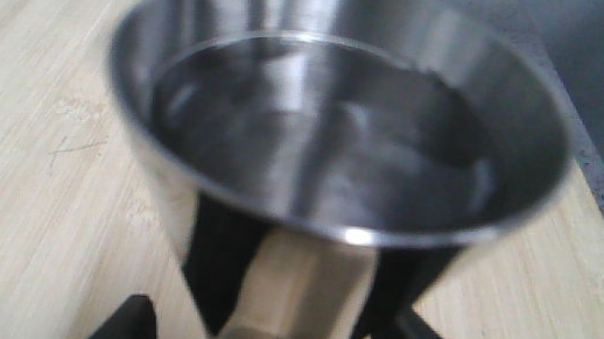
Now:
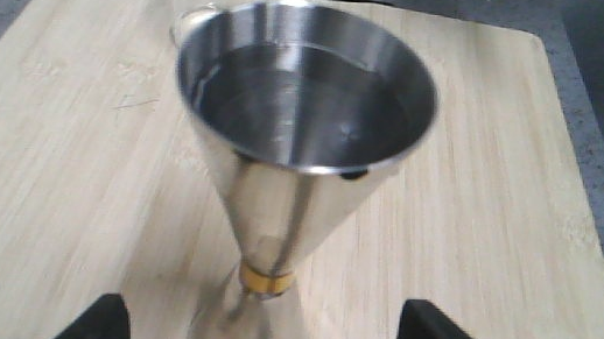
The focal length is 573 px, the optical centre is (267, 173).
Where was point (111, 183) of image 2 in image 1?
[39, 248]
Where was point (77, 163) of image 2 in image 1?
out of view
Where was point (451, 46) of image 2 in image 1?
hidden
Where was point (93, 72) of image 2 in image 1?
[26, 111]
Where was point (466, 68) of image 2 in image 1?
hidden
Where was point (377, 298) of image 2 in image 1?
out of view
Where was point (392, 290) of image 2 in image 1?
out of view
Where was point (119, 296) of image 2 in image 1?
on the gripper
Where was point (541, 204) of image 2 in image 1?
[569, 260]
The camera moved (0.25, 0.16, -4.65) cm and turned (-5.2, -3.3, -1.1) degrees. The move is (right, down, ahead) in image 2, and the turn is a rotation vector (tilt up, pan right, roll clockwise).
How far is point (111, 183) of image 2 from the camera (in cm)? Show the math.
In image 1: (39, 248)
Lens distortion: small
With the camera's turn undone = (39, 248) rotated by (5.2, 3.3, 1.1) degrees = (77, 191)
Shift in x = 77 - 111 = -34 px
Pixels from centre = 77 - 267 = -190 px
Depth = (focal length * move right - pixels from centre * move ahead) / shift = (573 * 0.25 - (-190) * (-4.65)) / (-34) = (143.25 - 883.5) / (-34) = -740.25 / (-34) = 21.8 cm
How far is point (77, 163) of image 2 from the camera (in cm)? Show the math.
In image 1: out of view, so can't triangulate
Estimated depth ≈ 22.8 cm
